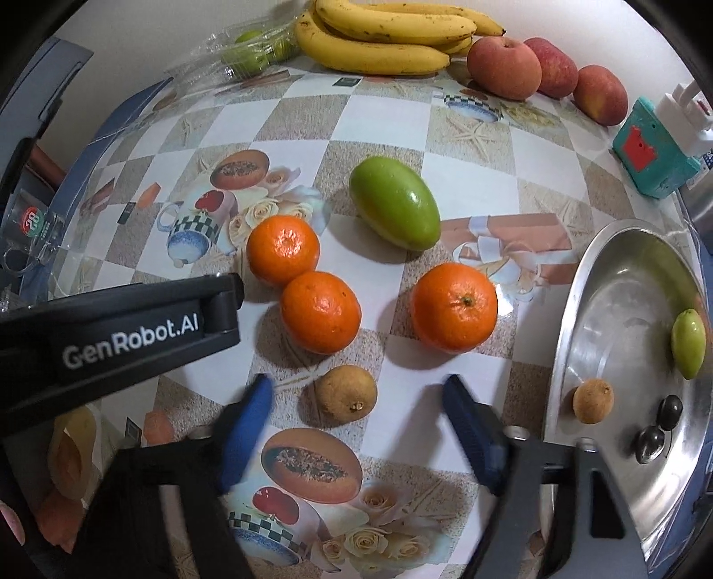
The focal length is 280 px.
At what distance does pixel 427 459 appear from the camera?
11.4 cm

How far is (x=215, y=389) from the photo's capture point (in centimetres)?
13.3

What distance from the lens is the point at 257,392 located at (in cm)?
9.6

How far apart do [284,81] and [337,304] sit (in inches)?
10.05

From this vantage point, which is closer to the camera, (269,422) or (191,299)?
(191,299)

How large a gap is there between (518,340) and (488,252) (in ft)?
0.165

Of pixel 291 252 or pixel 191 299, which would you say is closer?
pixel 191 299

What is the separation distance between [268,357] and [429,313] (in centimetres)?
8.4

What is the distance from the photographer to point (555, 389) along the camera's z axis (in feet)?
0.283

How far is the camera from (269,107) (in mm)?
188

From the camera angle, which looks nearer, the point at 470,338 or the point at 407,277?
the point at 470,338

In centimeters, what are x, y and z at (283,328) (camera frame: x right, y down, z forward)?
(-3.7, 1.2, 13.8)

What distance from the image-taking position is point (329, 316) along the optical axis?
0.106 m

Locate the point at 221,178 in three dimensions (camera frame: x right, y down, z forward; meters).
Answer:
(-0.101, -0.096, 0.172)

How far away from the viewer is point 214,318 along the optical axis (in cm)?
6.7

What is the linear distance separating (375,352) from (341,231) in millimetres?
69

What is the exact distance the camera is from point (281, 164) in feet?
0.548
